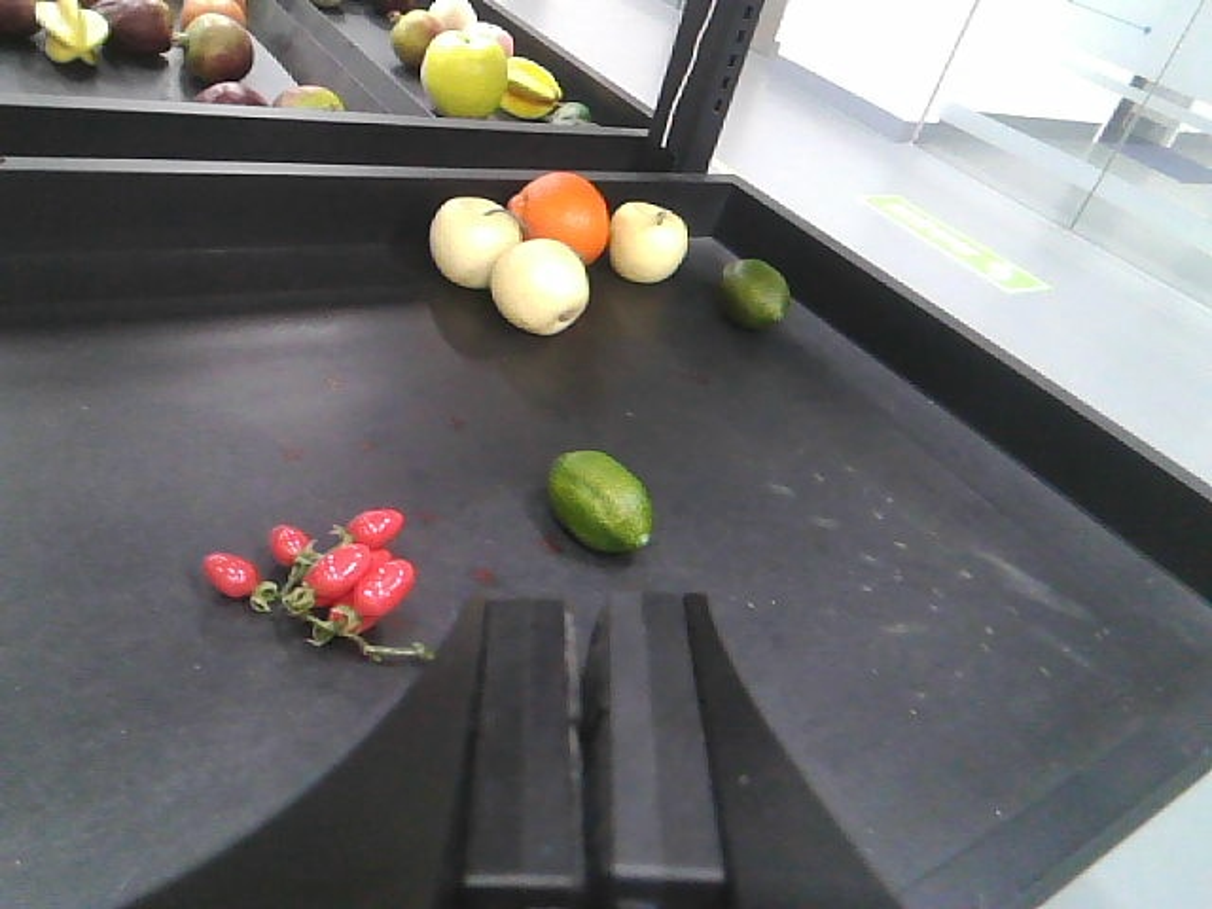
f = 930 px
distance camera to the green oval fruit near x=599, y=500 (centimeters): 58
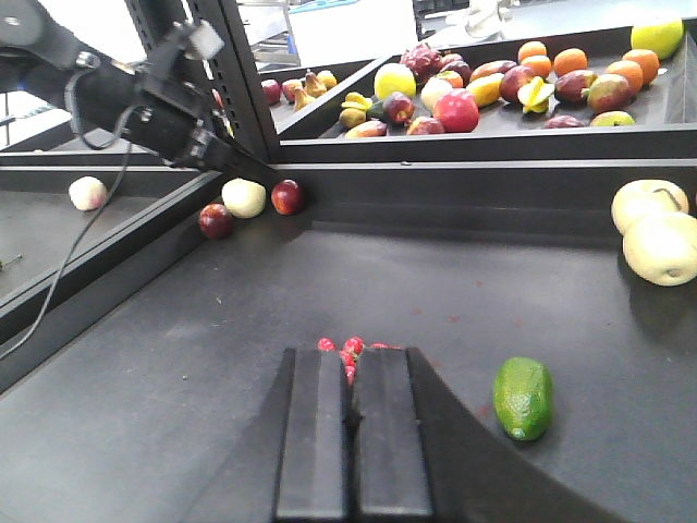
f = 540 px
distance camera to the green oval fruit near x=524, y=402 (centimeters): 45
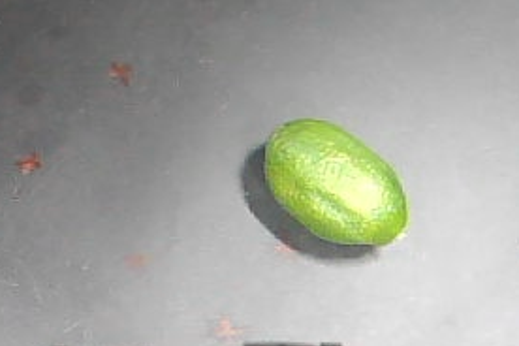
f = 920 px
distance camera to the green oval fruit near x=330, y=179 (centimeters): 46
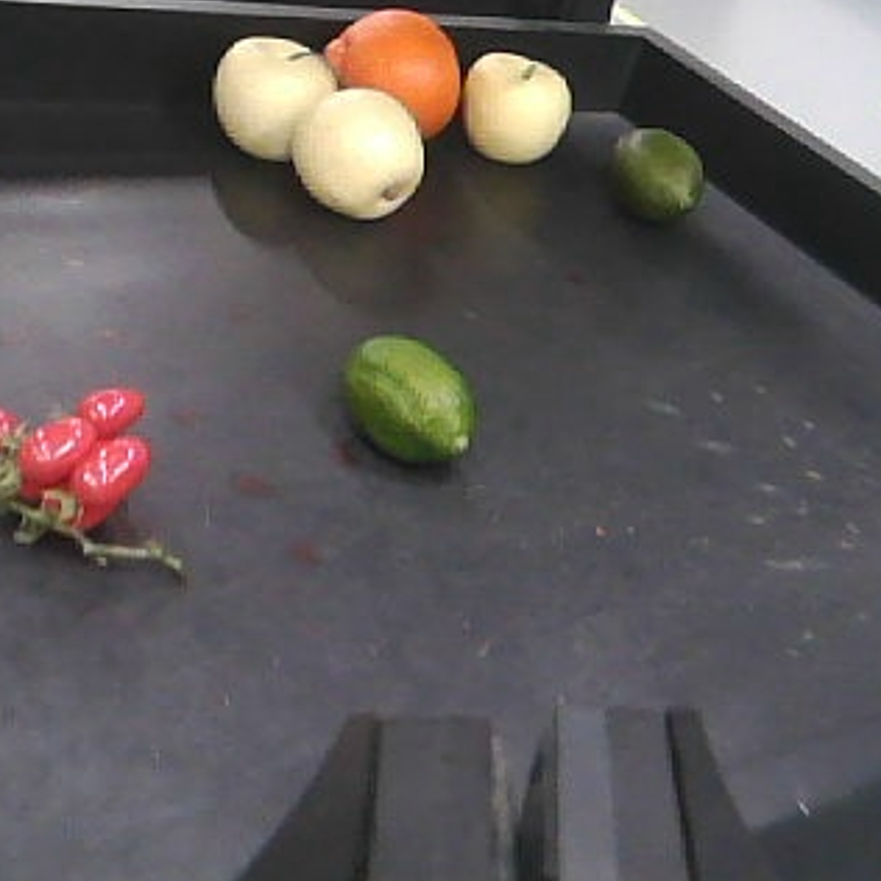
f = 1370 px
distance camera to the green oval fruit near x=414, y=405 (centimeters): 66
